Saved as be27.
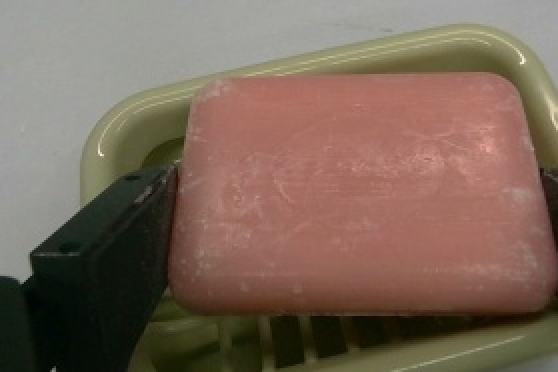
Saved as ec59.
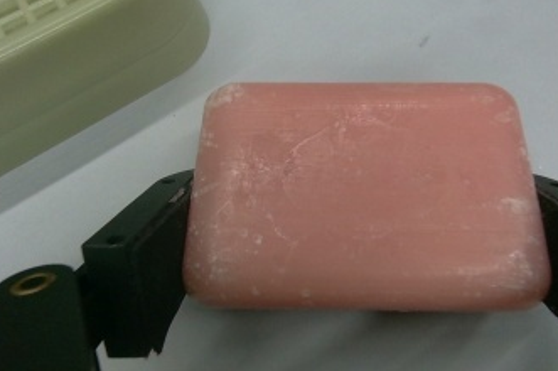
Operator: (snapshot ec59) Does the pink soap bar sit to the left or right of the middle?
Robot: right
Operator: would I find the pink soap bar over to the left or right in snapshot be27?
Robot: right
